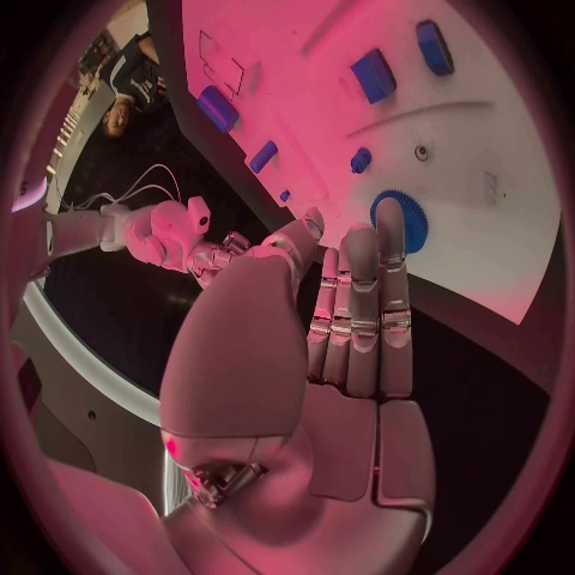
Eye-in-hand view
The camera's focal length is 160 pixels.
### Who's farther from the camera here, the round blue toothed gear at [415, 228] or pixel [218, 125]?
Pixel [218, 125].

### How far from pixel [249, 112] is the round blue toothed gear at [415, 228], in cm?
Approx. 22.9 centimeters.

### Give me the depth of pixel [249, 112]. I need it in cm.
Approx. 16.6 centimeters.

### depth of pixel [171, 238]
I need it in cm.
Approx. 25.7 centimeters.

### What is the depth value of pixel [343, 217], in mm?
Approx. 222 millimeters.

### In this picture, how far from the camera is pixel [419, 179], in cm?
Approx. 9.5 centimeters.

